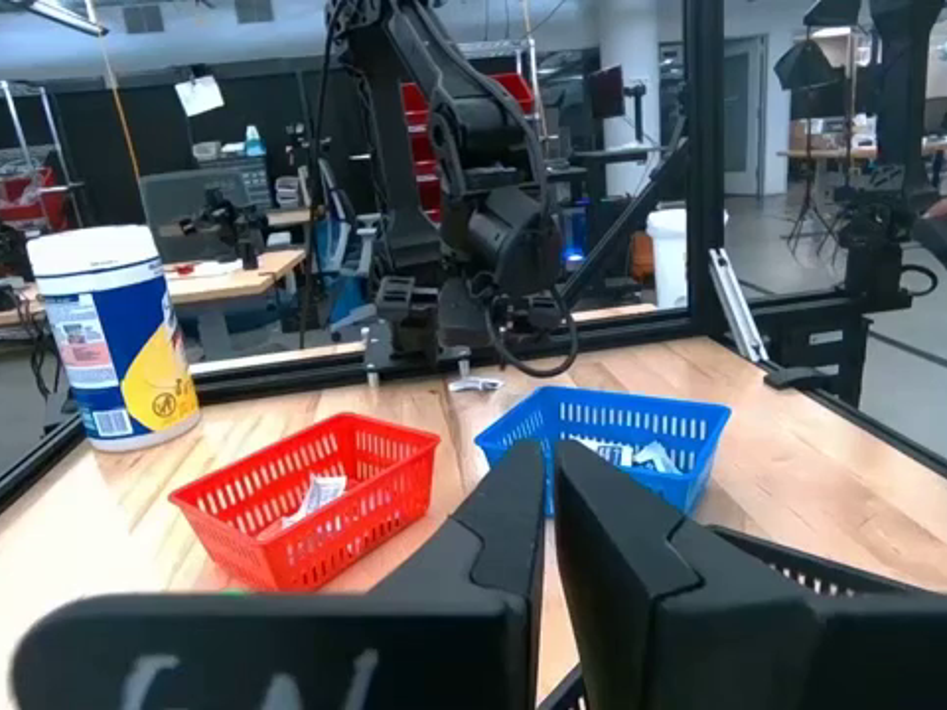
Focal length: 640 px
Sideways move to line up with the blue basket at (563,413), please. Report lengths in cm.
Right by 4.5 centimeters.
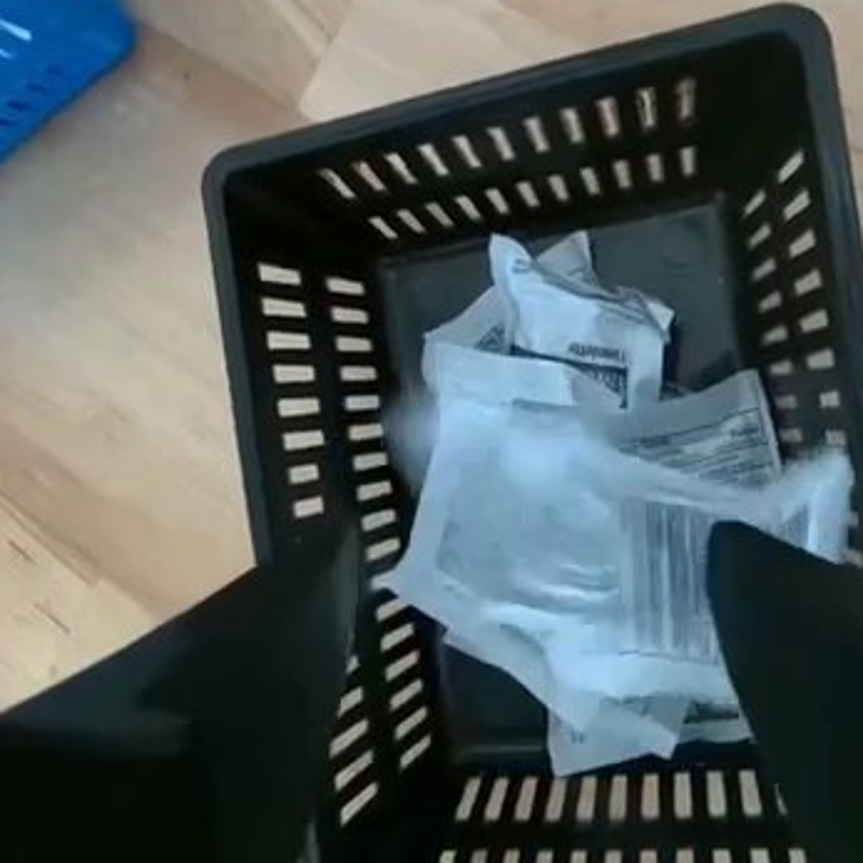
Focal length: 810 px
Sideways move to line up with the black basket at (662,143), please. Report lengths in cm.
Right by 2.8 centimeters.
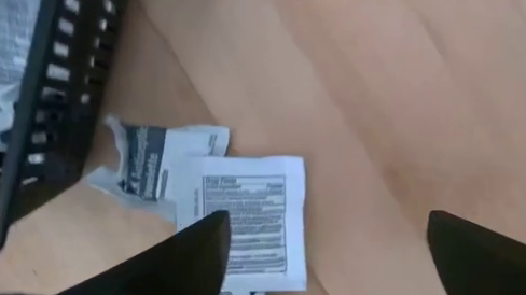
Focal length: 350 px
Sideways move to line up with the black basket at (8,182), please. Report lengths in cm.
Left by 9.1 centimeters.
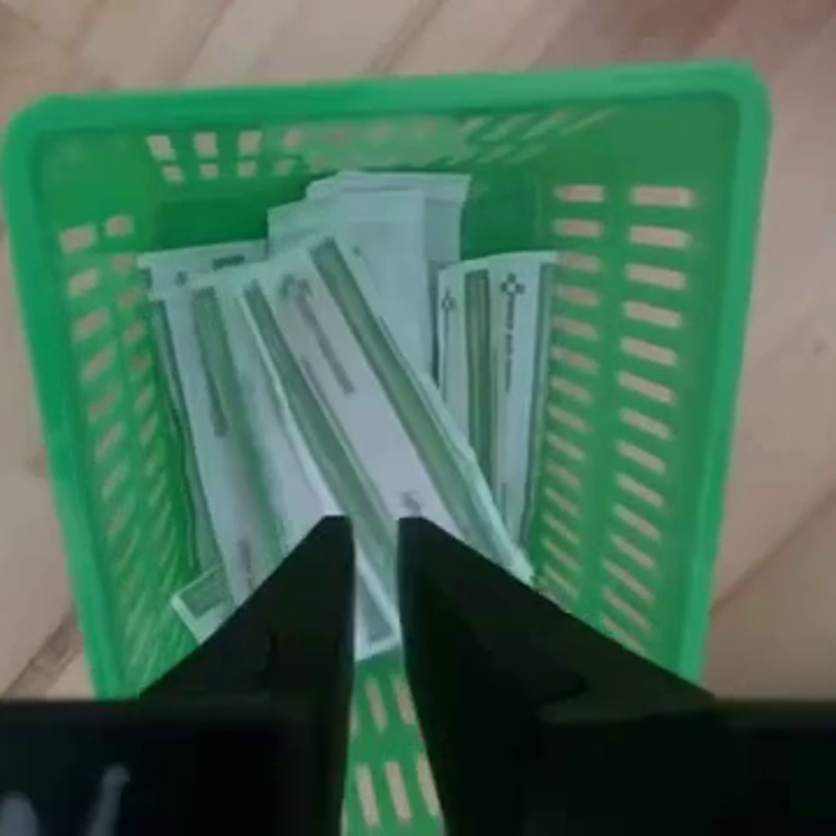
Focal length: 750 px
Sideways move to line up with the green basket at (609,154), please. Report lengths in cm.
Right by 4.3 centimeters.
